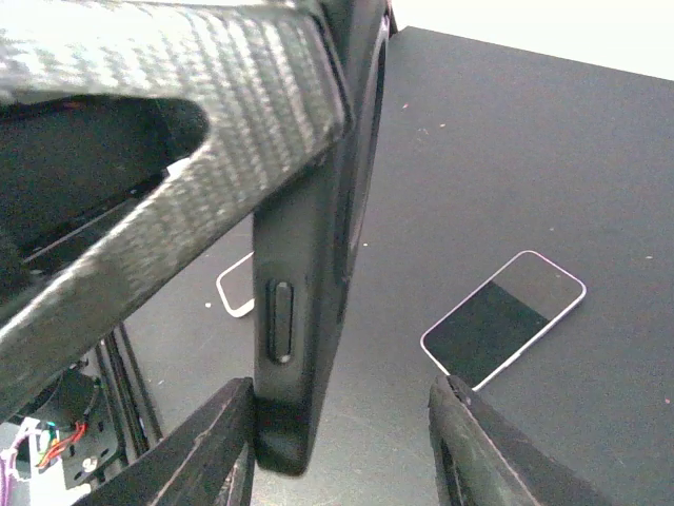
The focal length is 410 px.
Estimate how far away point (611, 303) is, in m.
0.36
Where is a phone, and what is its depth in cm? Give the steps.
Pixel: (518, 305)
Edges: (442, 370), (561, 268)
Apparent span = sqrt((561 - 442)**2 + (370 - 268)**2) = 157 px
Actual span ~ 14.9 cm
Distance from the camera = focal length * actual span / apparent span = 410 * 14.9 / 157 = 38.9 cm
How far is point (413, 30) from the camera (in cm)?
76.5
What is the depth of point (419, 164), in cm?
54.9
